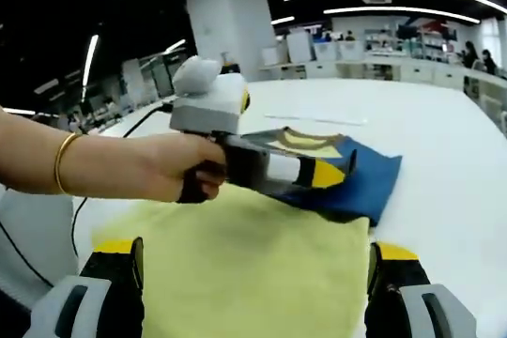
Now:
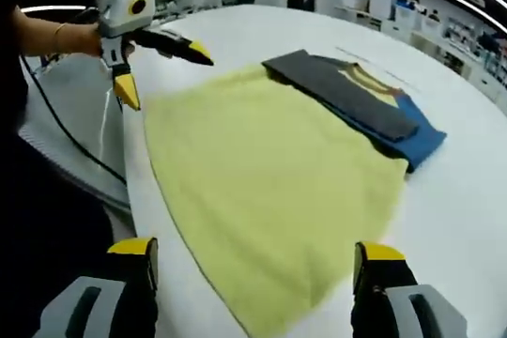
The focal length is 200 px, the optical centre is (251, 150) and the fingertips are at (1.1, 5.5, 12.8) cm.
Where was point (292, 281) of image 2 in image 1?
out of view
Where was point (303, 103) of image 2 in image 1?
[240, 199]
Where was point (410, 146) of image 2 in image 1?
[366, 196]
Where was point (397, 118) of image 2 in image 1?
[343, 170]
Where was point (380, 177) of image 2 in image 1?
[341, 251]
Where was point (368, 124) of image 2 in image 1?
[313, 195]
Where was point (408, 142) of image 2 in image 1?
[363, 191]
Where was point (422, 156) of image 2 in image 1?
[383, 201]
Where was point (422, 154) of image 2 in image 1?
[382, 198]
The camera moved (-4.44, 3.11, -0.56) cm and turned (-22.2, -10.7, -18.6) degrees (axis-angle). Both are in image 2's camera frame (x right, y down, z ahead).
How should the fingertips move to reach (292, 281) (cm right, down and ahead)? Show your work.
In image 1: out of view, so can't triangulate
Estimated depth ≈ 12.5 cm
Right of the camera ≈ 3.1 cm
Down from the camera ≈ 9.8 cm
From the fingertips = (right, down, depth) − fingertips = (3.1, 9.8, 12.5) − (1.1, 5.5, 12.8) = (2.0, 4.3, -0.3) cm
Between the fingers? no
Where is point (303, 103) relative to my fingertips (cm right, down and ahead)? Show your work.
In image 1: (240, 199)
Lens distortion: too large to triangulate
Estimated depth ≈ 28.1 cm
Right of the camera ≈ 7.7 cm
Down from the camera ≈ -7.0 cm
From the fingertips = (right, down, depth) − fingertips = (7.7, -7.0, 28.1) − (1.1, 5.5, 12.8) = (6.6, -12.5, 15.3) cm
Between the fingers? no
